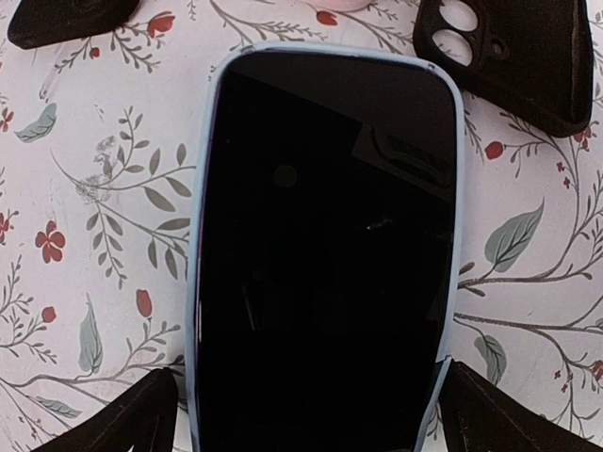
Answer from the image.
Ignoring the half of the frame that the part of the black case seen at (61,23) is in, which half remains to look at, right or left?
right
Should a person facing the camera turn left to look at the black case seen at (61,23)?
no
